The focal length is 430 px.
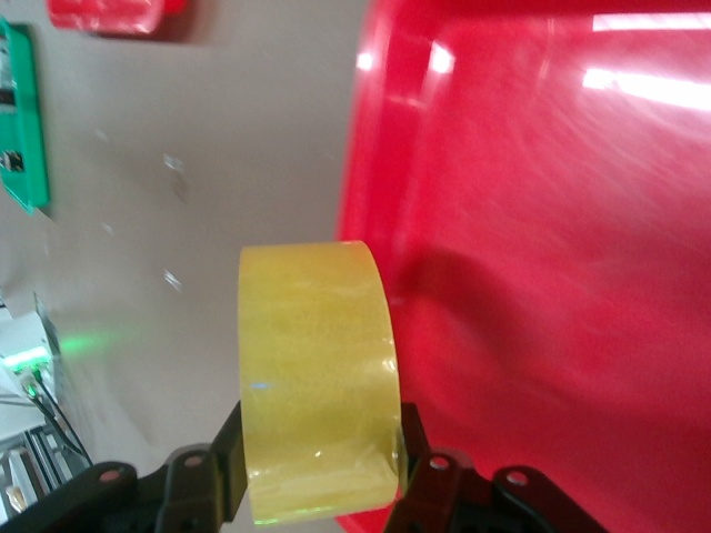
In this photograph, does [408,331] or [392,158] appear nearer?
[392,158]

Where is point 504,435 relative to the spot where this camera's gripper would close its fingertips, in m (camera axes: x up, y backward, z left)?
(-0.026, -0.055, -0.086)

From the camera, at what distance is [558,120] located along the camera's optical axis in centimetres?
17.7

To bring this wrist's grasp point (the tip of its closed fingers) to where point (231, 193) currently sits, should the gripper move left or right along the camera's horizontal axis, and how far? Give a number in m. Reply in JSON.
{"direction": "left", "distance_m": 0.096}

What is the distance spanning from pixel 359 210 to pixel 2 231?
1.478 m

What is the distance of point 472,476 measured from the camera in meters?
0.115

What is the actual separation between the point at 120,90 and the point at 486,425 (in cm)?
51.4

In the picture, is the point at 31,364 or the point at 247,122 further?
the point at 31,364

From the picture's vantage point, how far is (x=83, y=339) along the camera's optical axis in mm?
799

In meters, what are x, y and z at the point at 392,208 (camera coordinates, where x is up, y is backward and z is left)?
(0.033, -0.235, -0.019)

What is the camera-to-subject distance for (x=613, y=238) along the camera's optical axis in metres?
0.170

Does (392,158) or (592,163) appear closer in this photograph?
(592,163)

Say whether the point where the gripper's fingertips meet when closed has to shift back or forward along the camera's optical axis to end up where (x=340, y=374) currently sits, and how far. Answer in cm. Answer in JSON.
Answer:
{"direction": "back", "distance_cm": 3.0}

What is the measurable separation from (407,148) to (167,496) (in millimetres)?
185

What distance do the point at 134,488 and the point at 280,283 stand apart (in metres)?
0.070

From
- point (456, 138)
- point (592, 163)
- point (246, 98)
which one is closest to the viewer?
point (592, 163)

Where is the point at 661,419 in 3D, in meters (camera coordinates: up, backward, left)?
(-0.060, -0.169, -0.120)

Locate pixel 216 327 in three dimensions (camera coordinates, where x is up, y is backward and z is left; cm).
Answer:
(-5.8, -42.4, 14.0)

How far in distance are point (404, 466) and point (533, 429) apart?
112 millimetres

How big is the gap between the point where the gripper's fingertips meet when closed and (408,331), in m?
0.098

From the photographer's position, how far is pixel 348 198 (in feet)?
0.747

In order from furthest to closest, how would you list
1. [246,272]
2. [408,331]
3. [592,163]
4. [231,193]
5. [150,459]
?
[150,459], [231,193], [408,331], [592,163], [246,272]

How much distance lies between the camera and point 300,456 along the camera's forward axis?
5.17 inches

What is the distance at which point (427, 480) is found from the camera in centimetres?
10.7

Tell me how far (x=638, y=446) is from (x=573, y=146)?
127 mm

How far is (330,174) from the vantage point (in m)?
0.278

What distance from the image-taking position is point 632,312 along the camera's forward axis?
170 mm
